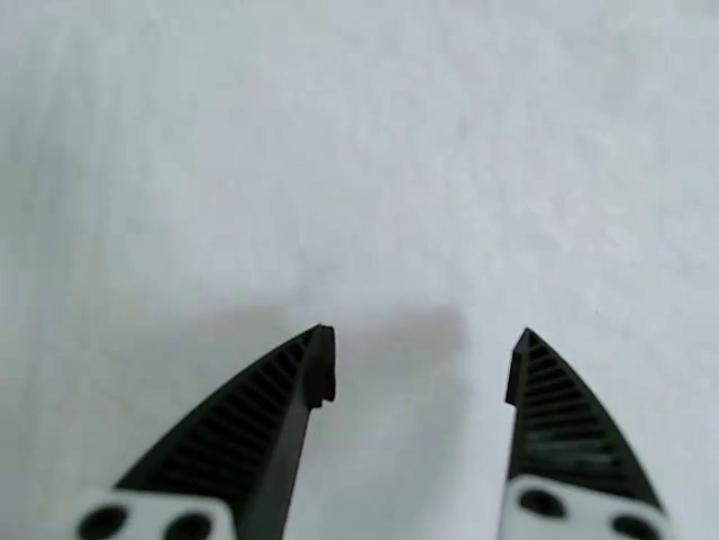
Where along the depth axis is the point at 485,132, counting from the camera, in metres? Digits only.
0.15
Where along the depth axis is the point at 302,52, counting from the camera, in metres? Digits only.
0.16
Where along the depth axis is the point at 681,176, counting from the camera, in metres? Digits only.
0.15
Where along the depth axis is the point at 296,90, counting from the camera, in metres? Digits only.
0.16
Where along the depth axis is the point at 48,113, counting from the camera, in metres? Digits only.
0.16
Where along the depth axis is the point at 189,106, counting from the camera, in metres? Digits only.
0.16
